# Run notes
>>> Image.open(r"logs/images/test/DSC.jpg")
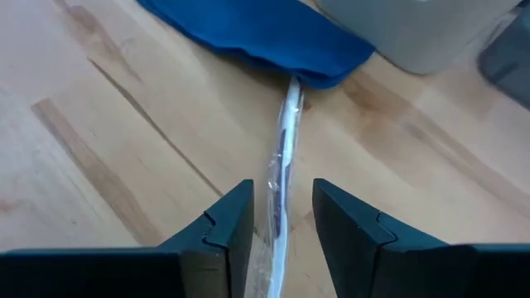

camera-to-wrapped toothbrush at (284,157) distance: 15.1 centimetres.
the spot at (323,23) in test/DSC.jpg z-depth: 21.7 centimetres.
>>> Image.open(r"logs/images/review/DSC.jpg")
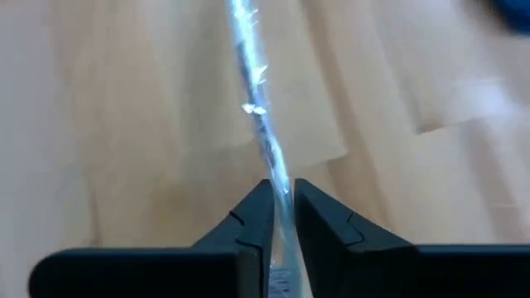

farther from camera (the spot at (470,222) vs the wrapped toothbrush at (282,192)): The spot at (470,222).
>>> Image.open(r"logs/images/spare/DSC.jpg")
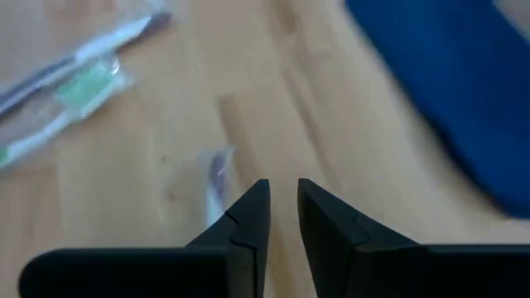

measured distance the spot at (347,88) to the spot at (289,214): 8.2 centimetres.
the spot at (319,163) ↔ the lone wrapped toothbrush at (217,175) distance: 5.4 centimetres.
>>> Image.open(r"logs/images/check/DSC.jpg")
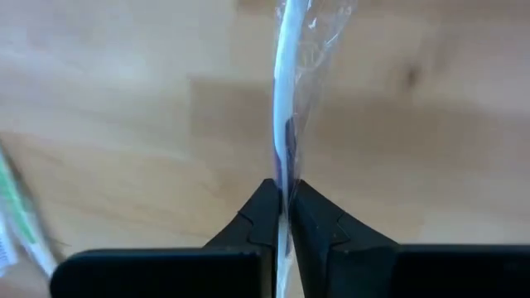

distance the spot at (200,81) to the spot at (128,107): 4.3 centimetres.
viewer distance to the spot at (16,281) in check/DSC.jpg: 21.4 centimetres.
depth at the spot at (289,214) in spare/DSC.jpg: 13.2 centimetres.
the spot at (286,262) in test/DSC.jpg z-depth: 13.4 centimetres.
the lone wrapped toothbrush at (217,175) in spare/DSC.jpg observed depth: 13.7 centimetres.
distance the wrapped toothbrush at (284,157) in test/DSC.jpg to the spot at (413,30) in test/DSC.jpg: 13.0 centimetres.
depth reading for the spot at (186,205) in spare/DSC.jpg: 13.2 centimetres.
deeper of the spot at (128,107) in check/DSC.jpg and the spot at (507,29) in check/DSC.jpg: The spot at (128,107) in check/DSC.jpg.
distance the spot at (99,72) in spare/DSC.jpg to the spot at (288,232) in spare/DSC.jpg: 12.9 centimetres.
